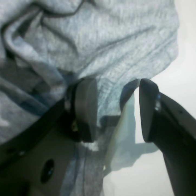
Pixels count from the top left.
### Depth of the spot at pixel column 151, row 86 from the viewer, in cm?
Approx. 8.4cm

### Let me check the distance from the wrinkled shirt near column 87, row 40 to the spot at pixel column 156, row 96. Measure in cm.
Approx. 5.7cm

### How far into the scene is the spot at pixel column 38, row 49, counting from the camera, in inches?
Approx. 4.0in

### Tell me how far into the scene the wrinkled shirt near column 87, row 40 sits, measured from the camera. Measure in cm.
Approx. 10.0cm

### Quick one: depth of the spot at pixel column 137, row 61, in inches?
Approx. 4.4in

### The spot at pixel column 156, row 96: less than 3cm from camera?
No

